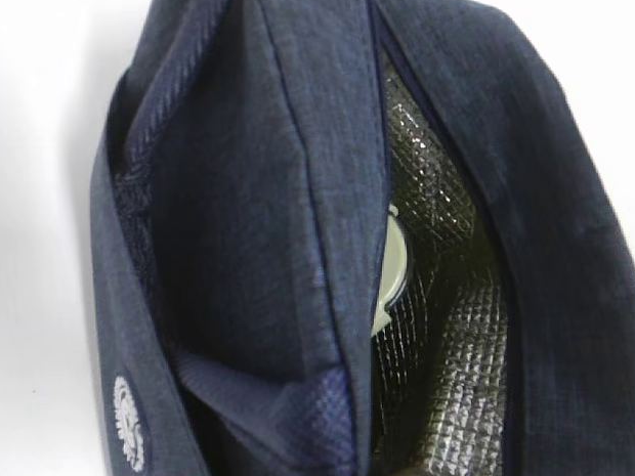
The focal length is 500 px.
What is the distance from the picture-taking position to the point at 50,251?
284 mm

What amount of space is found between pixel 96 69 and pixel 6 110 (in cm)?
5.9

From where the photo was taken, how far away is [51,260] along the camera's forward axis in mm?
283

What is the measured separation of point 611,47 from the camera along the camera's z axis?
1.757ft

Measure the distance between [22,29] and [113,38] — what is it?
53mm

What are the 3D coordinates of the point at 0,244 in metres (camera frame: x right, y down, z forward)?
(-0.172, 0.003, 0.276)

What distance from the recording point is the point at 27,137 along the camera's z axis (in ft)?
0.971

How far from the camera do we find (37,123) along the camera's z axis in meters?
0.300

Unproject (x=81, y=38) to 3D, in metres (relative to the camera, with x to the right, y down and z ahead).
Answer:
(-0.152, -0.129, 0.325)

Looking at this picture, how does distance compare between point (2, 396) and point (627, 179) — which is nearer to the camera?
point (2, 396)

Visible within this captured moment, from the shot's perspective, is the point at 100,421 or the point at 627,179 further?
the point at 627,179

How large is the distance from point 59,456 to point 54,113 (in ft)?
0.635

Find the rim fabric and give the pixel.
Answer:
[339, 424]

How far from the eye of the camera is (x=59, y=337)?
0.275m

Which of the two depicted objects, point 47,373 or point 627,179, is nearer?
point 47,373

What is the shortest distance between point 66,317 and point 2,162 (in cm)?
9.6

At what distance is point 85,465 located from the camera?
0.264 m

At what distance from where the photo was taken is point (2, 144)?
0.952 feet
